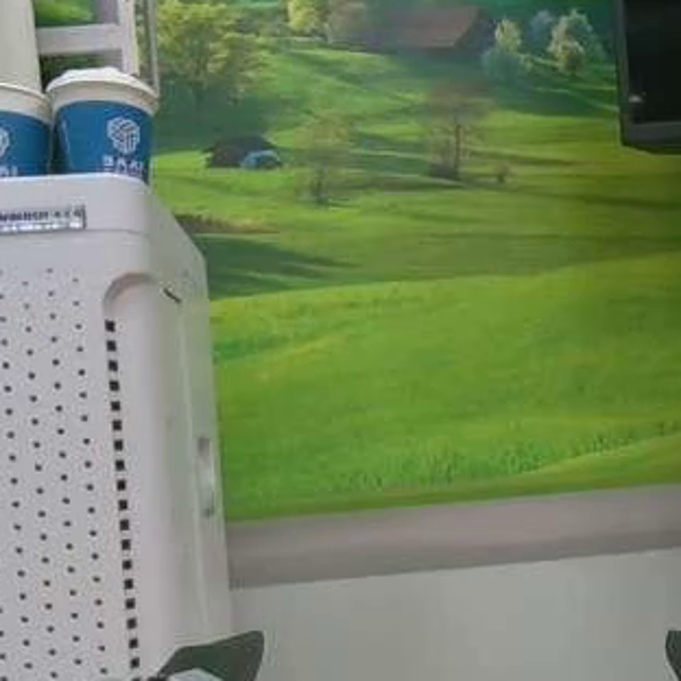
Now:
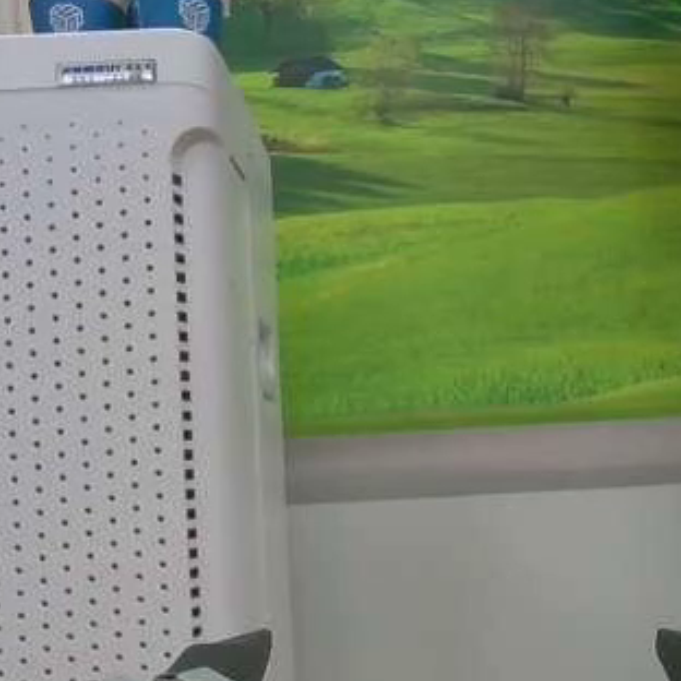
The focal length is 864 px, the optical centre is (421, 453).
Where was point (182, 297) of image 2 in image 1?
[118, 444]
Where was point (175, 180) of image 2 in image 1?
[108, 326]
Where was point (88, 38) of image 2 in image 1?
[15, 185]
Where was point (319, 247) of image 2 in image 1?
[257, 328]
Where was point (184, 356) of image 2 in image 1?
[122, 504]
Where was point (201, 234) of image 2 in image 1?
[137, 379]
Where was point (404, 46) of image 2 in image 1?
[337, 126]
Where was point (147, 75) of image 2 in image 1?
[76, 222]
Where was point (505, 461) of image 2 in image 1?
[448, 537]
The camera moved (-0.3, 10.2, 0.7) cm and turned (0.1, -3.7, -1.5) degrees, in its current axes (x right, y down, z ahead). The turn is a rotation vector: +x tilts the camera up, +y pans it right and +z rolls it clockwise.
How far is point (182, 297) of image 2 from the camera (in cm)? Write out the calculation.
Same point in image 1: (118, 444)
Lens distortion: small
Without the rotation = (118, 444) rotated by (-0.1, 3.7, 1.5) degrees = (180, 439)
Parallax in y = 439 - 297 = 142 px
Pixels from centre = 439 - 453 = -14 px
Depth = (focal length × move down - pixels from centre × move ahead) / parallax = (864 × 10.2 - (-14) × 0.7) / 142 = (8812.8 - (-9.8)) / 142 = 8822.6 / 142 = 62.1 cm
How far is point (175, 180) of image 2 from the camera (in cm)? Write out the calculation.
Same point in image 1: (108, 326)
Lens distortion: small
Without the rotation = (108, 326) rotated by (-0.1, 3.7, 1.5) degrees = (173, 323)
Parallax in y = 323 - 180 = 143 px
Pixels from centre = 323 - 453 = -130 px
Depth = (focal length × move down - pixels from centre × move ahead) / parallax = (864 × 10.2 - (-130) × 0.7) / 143 = (8812.8 - (-91)) / 143 = 8903.8 / 143 = 62.3 cm
